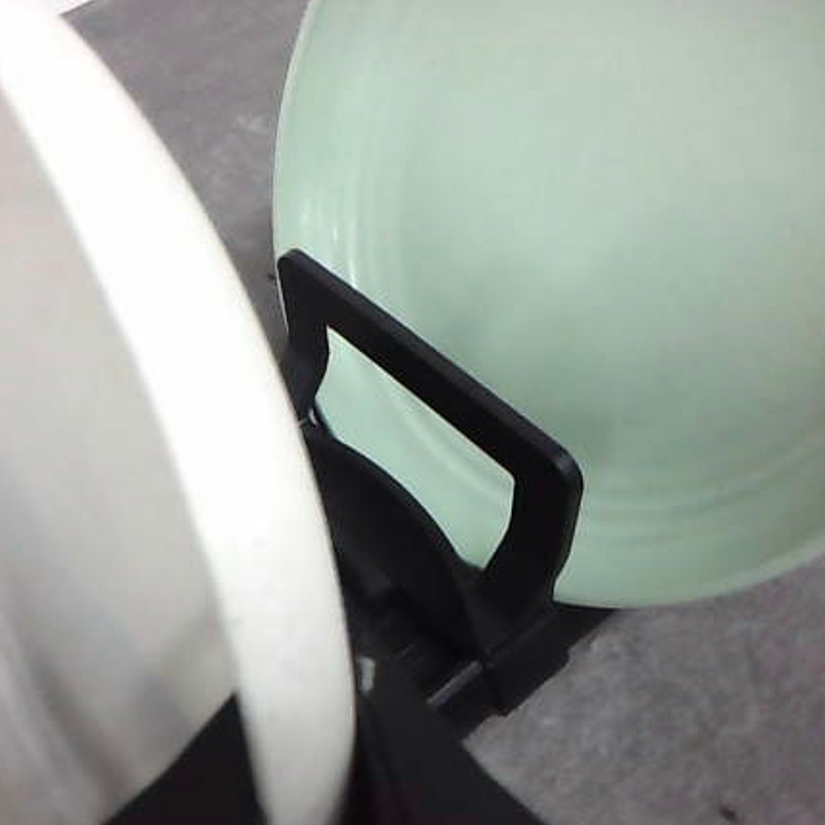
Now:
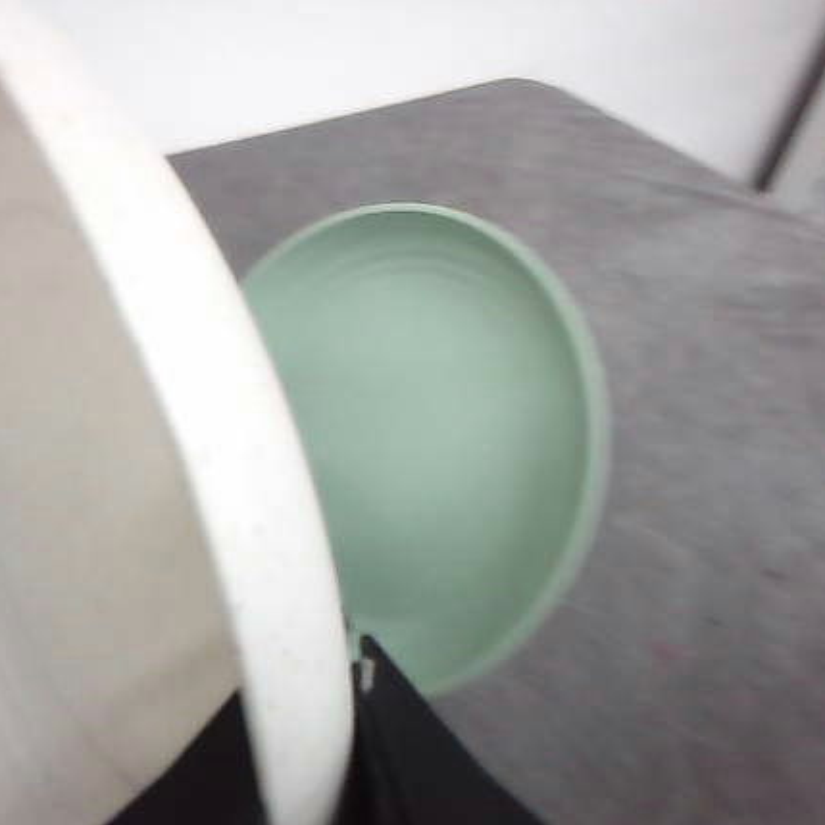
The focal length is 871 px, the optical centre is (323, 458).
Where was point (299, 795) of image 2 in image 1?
moved
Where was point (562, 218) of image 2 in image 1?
out of view
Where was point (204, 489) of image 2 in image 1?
moved
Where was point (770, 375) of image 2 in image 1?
out of view
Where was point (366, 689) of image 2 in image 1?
on the gripper
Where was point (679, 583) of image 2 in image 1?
out of view
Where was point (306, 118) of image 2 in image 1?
out of view
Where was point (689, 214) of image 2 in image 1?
out of view
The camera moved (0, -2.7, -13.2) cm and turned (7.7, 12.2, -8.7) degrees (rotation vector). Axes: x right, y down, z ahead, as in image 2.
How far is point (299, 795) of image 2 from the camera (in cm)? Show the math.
Same point in image 1: it moved, so can't triangulate
Estimated depth ≈ 8.6 cm
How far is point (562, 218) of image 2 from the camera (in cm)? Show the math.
Same point in image 1: out of view, so can't triangulate
Estimated depth ≈ 71.6 cm
